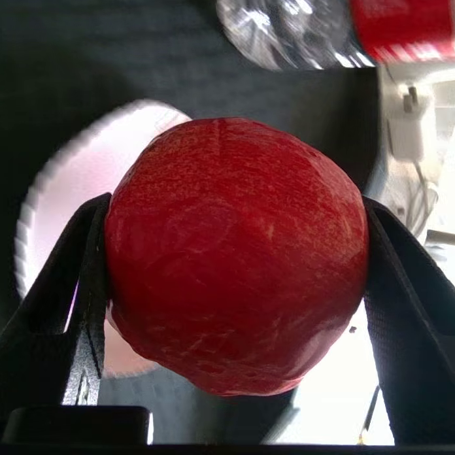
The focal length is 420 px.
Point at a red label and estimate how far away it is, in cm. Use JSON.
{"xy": [366, 17], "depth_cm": 14.9}
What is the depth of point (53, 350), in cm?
7.5
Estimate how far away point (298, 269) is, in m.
0.089
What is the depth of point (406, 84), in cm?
32.9
